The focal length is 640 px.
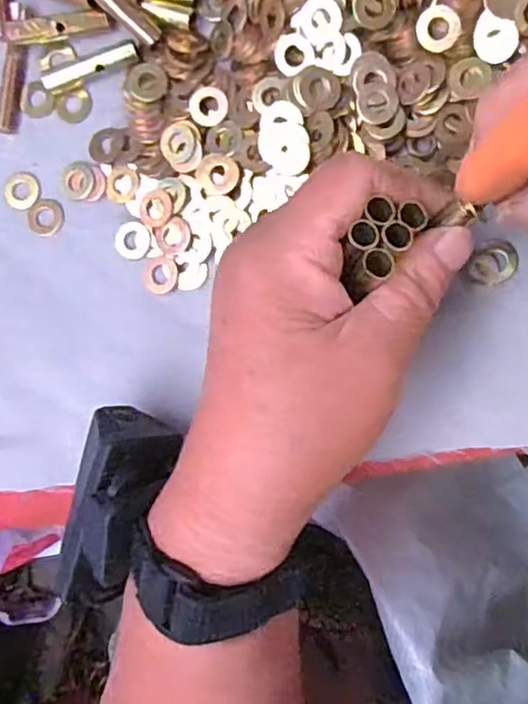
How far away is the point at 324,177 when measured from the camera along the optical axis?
0.635ft

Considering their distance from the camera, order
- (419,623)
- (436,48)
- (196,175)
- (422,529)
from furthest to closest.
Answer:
(422,529)
(419,623)
(196,175)
(436,48)

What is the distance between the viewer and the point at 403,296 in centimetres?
19.6

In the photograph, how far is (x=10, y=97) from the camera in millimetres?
299

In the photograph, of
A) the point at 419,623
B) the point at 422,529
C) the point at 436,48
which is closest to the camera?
the point at 436,48

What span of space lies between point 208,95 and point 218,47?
23 millimetres

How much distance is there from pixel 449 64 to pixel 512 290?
9.2 centimetres

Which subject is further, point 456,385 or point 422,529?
point 422,529

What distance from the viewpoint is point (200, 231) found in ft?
0.902

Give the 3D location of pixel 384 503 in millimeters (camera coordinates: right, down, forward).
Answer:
(69, 85, 360)

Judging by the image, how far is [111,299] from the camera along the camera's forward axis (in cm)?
29.0

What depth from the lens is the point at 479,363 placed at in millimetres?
249

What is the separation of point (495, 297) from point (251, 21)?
0.502 feet

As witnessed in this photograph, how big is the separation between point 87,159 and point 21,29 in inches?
2.64

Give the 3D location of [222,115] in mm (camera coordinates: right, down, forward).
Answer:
(-17, -101, 273)

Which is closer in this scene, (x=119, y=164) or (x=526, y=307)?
(x=526, y=307)

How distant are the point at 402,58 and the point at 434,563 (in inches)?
10.34

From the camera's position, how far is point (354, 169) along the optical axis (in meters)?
0.194

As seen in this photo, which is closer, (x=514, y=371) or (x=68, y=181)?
(x=514, y=371)

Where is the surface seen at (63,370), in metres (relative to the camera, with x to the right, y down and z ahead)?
(-0.087, 0.007, 0.297)

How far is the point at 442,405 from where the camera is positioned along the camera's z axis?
0.250m

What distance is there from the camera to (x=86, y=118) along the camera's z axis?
0.294 m
